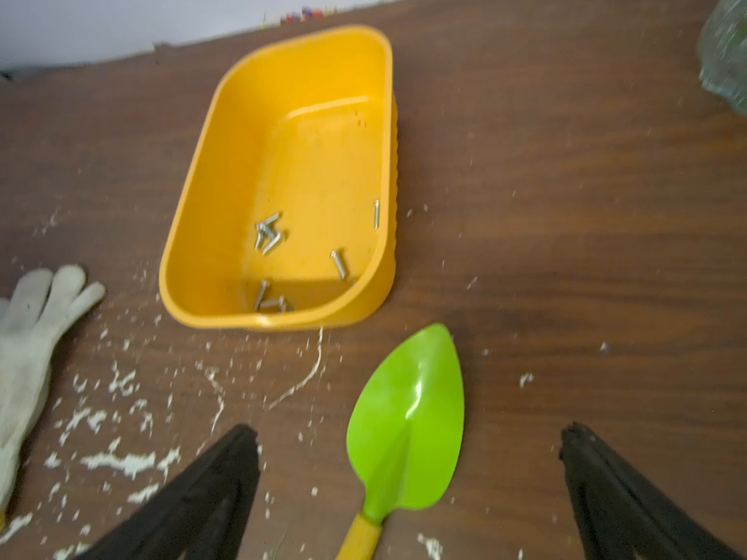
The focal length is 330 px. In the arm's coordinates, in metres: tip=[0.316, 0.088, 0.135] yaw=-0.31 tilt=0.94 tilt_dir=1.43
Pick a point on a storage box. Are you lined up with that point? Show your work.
Storage box: at (219, 187)
Where the gripper would land, going straight down: (447, 442)
Error right in the picture ≈ -0.183 m
Error up in the picture ≈ 0.178 m
Picture right, in the arm's axes = (cos(yaw), sin(yaw)) = (cos(-0.31), sin(-0.31)) = (0.952, -0.305)
Picture up, in the arm's axes = (-sin(yaw), cos(yaw)) = (0.305, 0.952)
Move = error right × picture right + error up × picture up = -0.183 × (0.952, -0.305) + 0.178 × (0.305, 0.952) = (-0.120, 0.225) m
New position = tip + move = (0.316, 0.088) + (-0.120, 0.225) = (0.196, 0.313) m
Length of the move = √((-0.120)² + 0.225²) = 0.255 m
Lined up (within 0.02 m)? 0.255 ≥ 0.02, so no
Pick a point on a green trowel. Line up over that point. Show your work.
Green trowel: at (411, 380)
Where the gripper would land, going straight down: (447, 442)
Error right in the picture ≈ -0.021 m
Error up in the picture ≈ 0.033 m
Picture right, in the arm's axes = (cos(yaw), sin(yaw)) = (cos(-0.31), sin(-0.31)) = (0.952, -0.305)
Picture up, in the arm's axes = (-sin(yaw), cos(yaw)) = (0.305, 0.952)
Move = error right × picture right + error up × picture up = -0.021 × (0.952, -0.305) + 0.033 × (0.305, 0.952) = (-0.010, 0.038) m
New position = tip + move = (0.316, 0.088) + (-0.010, 0.038) = (0.306, 0.126) m
Length of the move = √((-0.010)² + 0.038²) = 0.039 m
Already lined up (within 0.02 m)? 0.039 ≥ 0.02, so no
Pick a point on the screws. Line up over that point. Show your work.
Screws: at (274, 237)
Where the gripper would land, going straight down: (447, 442)
Error right in the picture ≈ -0.148 m
Error up in the picture ≈ 0.151 m
Picture right, in the arm's axes = (cos(yaw), sin(yaw)) = (cos(-0.31), sin(-0.31)) = (0.952, -0.305)
Picture up, in the arm's axes = (-sin(yaw), cos(yaw)) = (0.305, 0.952)
Move = error right × picture right + error up × picture up = -0.148 × (0.952, -0.305) + 0.151 × (0.305, 0.952) = (-0.095, 0.189) m
New position = tip + move = (0.316, 0.088) + (-0.095, 0.189) = (0.221, 0.277) m
Length of the move = √((-0.095)² + 0.189²) = 0.212 m
Already lined up (within 0.02 m)? 0.212 ≥ 0.02, so no
